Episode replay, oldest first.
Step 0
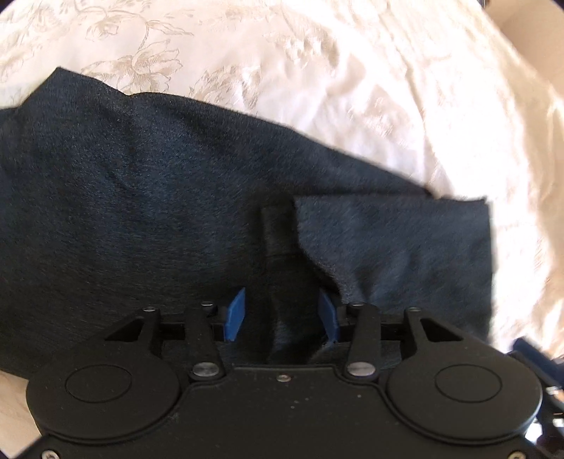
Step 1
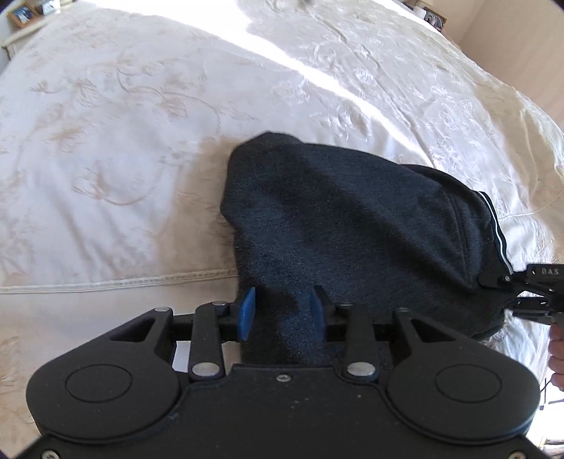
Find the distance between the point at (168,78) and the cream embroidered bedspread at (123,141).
I get 11.0 cm.

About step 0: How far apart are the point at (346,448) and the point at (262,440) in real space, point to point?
Best guess: 1.6 cm.

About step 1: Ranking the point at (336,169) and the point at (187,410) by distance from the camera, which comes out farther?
The point at (336,169) is further away.

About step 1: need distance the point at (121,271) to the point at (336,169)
I get 19.3 cm.

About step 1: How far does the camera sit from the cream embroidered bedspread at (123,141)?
About 21.0 cm from the camera.

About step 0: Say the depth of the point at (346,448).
Looks like 3.5 cm.

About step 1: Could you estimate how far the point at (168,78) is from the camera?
25.7 cm or so.

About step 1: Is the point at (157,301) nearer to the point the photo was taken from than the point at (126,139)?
yes

